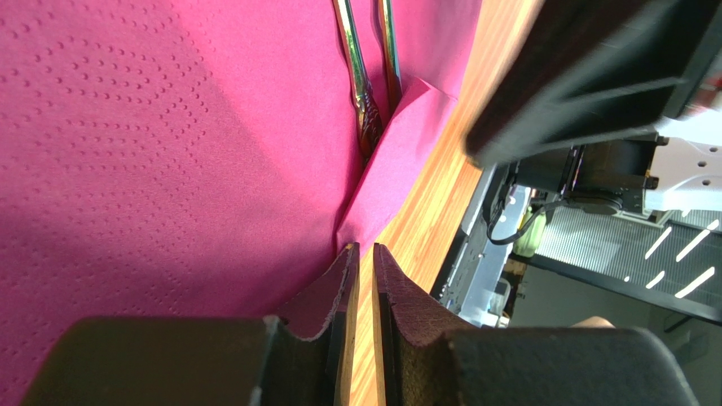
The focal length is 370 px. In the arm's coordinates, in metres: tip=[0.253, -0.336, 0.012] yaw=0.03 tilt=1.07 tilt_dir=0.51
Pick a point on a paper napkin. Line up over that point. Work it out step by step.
Paper napkin: pixel (170, 127)
Going straight down, the gripper lands at: (353, 249)
Gap right in the image ≈ -0.067 m
Gap up in the image ≈ 0.066 m
Image right, in the arm's axes = (cos(yaw), sin(yaw)) = (cos(0.03), sin(0.03)) = (1.000, 0.030)
Image up, in the arm's axes = (-sin(yaw), cos(yaw)) = (-0.030, 1.000)
Move = gap right · image right + gap up · image up = -0.067 · (1.000, 0.030) + 0.066 · (-0.030, 1.000) = (-0.069, 0.064) m
Goal = tip + move = (0.253, -0.336) + (-0.069, 0.064) = (0.184, -0.272) m
Distance to move = √((-0.069)² + 0.064²) = 0.094 m
Lined up before the move (within 0.02 m)? 0.094 ≥ 0.02, so no
